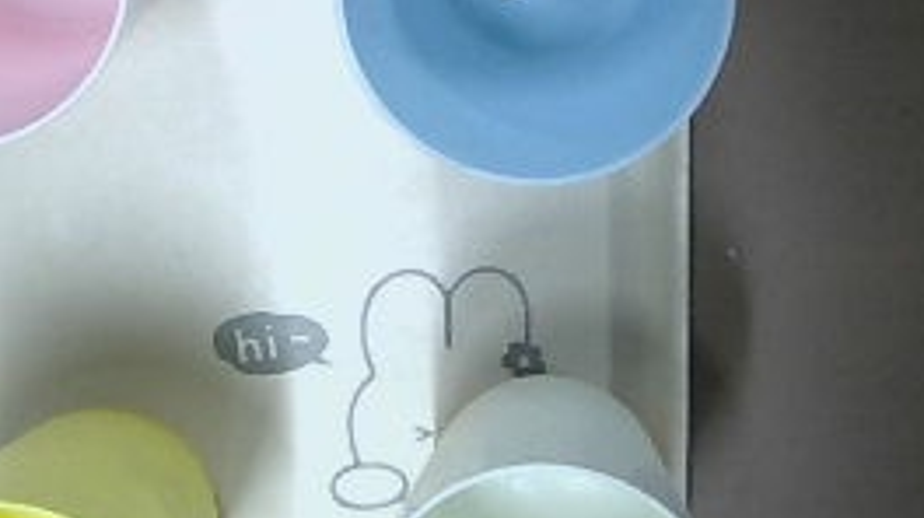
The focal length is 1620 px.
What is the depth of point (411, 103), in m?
0.326
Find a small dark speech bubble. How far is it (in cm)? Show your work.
Position in the image: (264, 344)
Edge pixels: (215, 343), (327, 343)
Span in the image = 327 − 215 = 112 px
Physical span ≈ 2.8 cm
Distance from the camera = focal length × physical span / span in the image = 1620 × 2.8 / 112 = 40.5 cm
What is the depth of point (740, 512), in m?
0.416
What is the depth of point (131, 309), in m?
0.404
